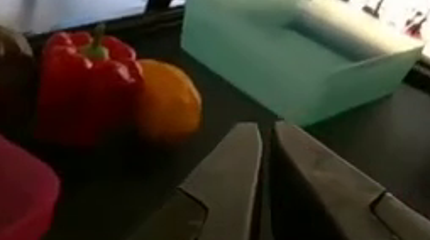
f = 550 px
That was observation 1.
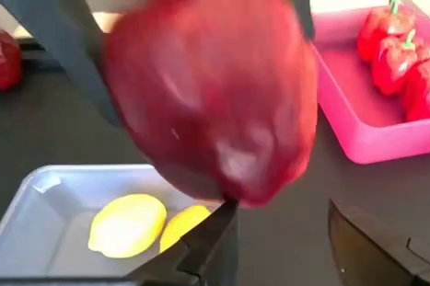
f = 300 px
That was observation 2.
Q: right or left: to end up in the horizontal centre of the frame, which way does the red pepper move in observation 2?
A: Left
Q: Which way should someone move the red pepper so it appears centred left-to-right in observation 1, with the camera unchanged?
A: Right
